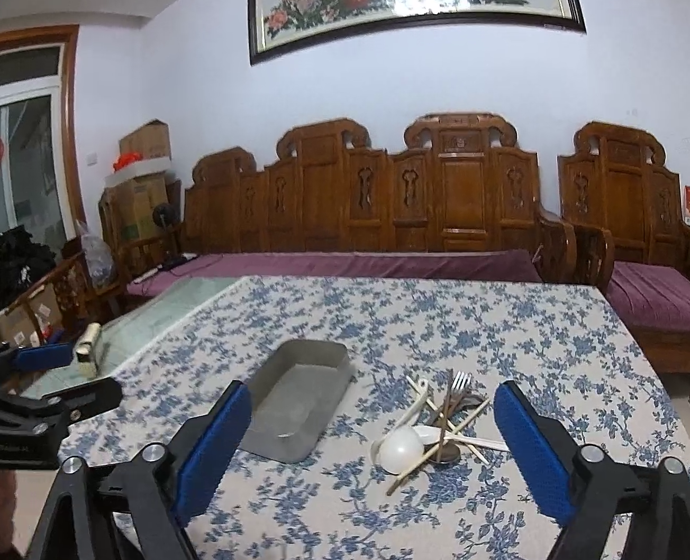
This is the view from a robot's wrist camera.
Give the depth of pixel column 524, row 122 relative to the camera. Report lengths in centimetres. 120.4 centimetres
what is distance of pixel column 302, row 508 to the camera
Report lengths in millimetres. 294 millimetres
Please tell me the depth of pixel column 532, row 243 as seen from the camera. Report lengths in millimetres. 1259 millimetres
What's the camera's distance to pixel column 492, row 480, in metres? 0.287 metres
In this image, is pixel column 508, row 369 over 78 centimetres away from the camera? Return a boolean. false
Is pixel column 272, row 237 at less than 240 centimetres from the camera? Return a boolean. true
